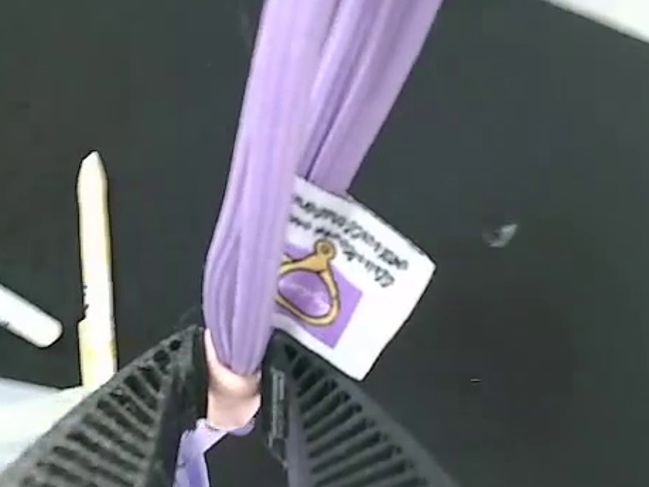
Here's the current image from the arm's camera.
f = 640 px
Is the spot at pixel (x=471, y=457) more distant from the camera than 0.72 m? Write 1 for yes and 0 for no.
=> 0
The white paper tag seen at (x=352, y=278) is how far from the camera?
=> About 0.125 m.
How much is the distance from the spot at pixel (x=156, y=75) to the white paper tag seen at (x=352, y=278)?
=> Around 0.275 m.
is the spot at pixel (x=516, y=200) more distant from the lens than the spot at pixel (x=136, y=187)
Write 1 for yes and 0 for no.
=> 1
